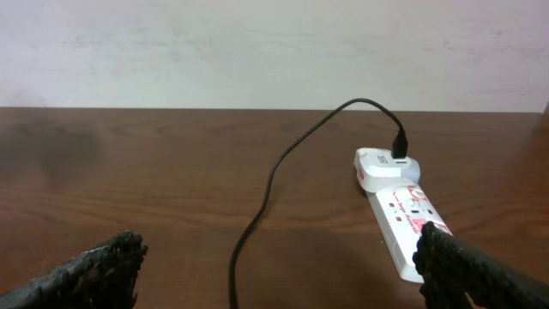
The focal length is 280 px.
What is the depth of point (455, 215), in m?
0.33
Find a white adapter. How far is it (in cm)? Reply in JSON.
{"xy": [388, 175], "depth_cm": 31.2}
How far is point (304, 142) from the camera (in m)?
0.49
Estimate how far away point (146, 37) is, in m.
0.55
